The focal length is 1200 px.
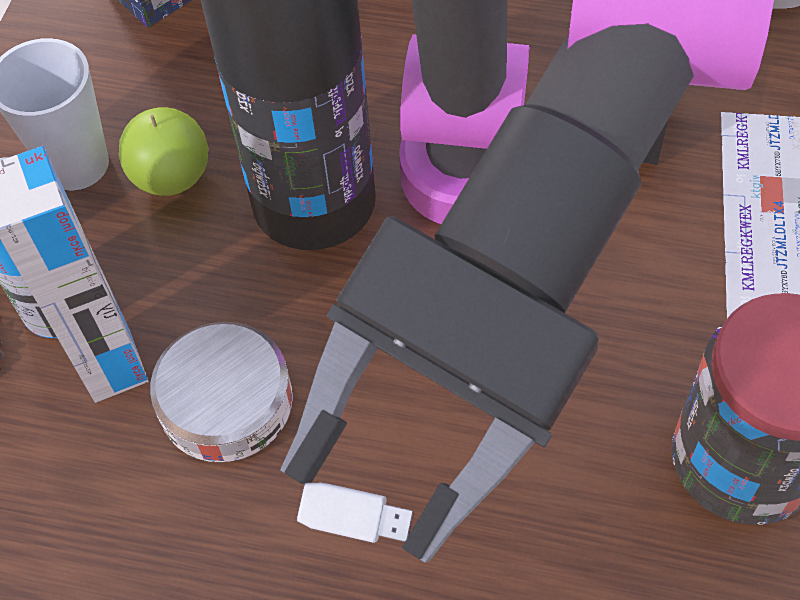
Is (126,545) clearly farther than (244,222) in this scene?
No

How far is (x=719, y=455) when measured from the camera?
65.5 centimetres

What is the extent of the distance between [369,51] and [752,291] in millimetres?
339

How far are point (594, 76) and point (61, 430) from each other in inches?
17.74

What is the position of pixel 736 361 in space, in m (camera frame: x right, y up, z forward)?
(0.175, -0.032, 0.622)

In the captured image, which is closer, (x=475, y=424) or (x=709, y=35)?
(x=709, y=35)

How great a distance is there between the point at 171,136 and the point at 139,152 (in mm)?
24

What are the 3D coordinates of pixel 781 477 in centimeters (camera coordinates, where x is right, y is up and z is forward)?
(20.5, -9.5, 64.4)

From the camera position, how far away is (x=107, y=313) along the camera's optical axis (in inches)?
27.42

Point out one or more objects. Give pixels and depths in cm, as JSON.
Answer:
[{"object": "box", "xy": [65, 275], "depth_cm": 65.2}, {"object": "USB stick", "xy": [352, 513], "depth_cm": 46.6}]

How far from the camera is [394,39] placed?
3.022 ft

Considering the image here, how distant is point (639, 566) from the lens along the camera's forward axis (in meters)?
0.70

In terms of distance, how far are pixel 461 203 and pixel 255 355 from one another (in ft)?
1.01

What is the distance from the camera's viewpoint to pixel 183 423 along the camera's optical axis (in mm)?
721

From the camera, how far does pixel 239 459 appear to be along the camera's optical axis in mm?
741

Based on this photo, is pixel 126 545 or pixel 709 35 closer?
pixel 709 35

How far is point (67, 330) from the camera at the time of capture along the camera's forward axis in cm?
69.4

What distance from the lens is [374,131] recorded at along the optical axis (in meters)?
0.88
